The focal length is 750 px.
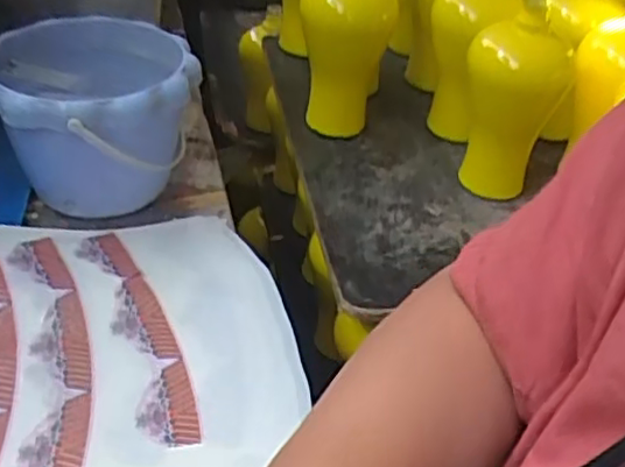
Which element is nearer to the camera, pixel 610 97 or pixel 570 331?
pixel 570 331

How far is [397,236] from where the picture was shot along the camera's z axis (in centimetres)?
74.4

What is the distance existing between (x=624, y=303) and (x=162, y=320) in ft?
1.07

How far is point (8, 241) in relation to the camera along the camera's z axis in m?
0.53

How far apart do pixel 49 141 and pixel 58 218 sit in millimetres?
88

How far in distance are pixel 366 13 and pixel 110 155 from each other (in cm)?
41.2

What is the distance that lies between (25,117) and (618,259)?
1.291ft

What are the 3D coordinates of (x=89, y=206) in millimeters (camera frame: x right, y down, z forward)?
(-172, -21, 585)

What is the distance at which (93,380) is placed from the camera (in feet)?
1.51

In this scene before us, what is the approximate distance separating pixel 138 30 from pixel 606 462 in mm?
495

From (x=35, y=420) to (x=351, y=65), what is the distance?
0.56m

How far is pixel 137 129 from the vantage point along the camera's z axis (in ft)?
1.76

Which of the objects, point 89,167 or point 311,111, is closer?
point 89,167

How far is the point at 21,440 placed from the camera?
0.42 meters

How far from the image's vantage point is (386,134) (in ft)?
3.06

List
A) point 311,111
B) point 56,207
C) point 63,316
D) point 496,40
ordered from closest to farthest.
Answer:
1. point 63,316
2. point 56,207
3. point 496,40
4. point 311,111

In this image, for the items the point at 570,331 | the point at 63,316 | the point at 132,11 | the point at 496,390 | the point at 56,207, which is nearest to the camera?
the point at 570,331

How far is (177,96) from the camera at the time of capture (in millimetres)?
539

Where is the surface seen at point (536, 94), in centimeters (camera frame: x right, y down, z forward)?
(22.1, -13.6, 73.3)

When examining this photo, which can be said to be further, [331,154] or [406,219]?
[331,154]

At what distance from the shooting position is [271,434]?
440 mm

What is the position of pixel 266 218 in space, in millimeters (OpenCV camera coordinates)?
(-78, -26, 1281)

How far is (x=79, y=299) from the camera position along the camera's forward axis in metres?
0.51
